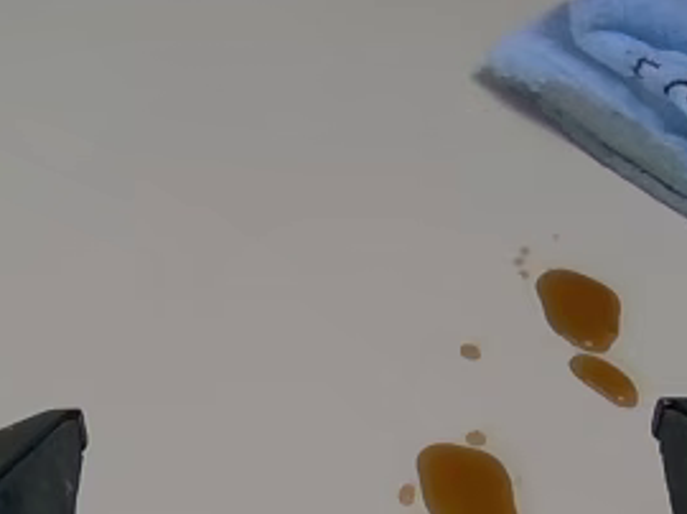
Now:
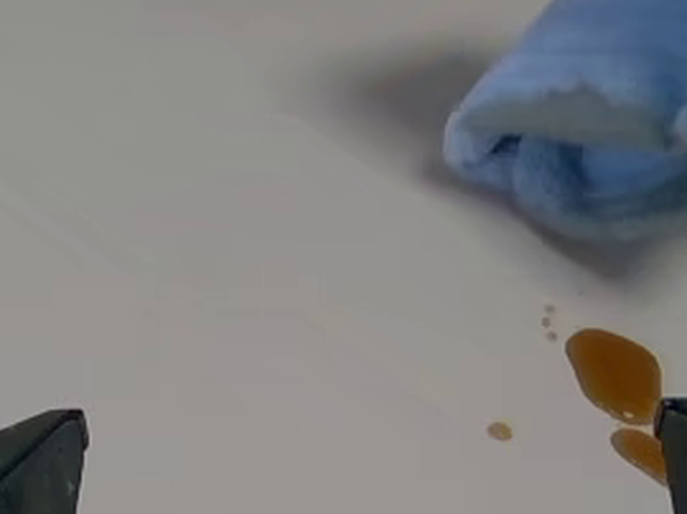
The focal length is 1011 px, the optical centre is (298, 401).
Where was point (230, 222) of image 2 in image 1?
[236, 163]
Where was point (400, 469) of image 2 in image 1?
[376, 378]
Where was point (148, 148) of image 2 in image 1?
[165, 96]
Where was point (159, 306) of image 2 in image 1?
[168, 233]
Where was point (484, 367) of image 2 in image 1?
[459, 296]
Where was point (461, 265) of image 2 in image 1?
[446, 209]
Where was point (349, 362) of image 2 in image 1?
[337, 287]
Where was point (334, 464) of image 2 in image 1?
[317, 371]
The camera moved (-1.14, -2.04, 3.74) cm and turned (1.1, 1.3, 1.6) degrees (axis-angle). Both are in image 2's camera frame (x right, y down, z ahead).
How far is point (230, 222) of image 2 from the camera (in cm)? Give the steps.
Same point in image 1: (236, 163)
Lens distortion: small
Corrected for the turn = (236, 163) rotated by (-1.1, -1.3, -1.6) degrees = (207, 185)
Shift in y = 185 − 222 = -37 px
Pixels from centre = 185 − 401 = -216 px
Depth = (focal length × move down − pixels from centre × move ahead) ÷ shift = (1011 × (-2.04) − (-216) × 3.74) ÷ (-37) = (-2062.44 − (-807.84)) ÷ (-37) = -1254.6 ÷ (-37) = 33.9 cm
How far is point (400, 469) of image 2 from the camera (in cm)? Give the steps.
Same point in image 1: (376, 378)
Lens distortion: small
Corrected for the turn = (376, 378) rotated by (-1.1, -1.3, -1.6) degrees = (353, 396)
Shift in y = 396 − 469 = -73 px
Pixels from centre = 396 − 401 = -5 px
Depth = (focal length × move down − pixels from centre × move ahead) ÷ shift = (1011 × (-2.04) − (-5) × 3.74) ÷ (-73) = (-2062.44 − (-18.7)) ÷ (-73) = -2043.74 ÷ (-73) = 28.0 cm
